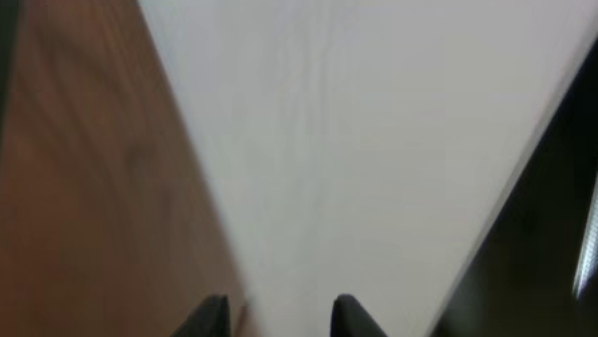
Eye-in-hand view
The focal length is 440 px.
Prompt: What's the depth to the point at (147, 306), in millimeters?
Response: 468 mm

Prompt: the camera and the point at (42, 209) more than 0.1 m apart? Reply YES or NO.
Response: YES

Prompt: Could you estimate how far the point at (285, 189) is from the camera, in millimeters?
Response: 557 mm

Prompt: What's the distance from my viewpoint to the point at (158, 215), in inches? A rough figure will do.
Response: 18 in

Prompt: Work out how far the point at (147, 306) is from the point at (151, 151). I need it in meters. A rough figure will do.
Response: 0.17 m

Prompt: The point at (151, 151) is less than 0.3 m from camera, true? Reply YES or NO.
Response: NO

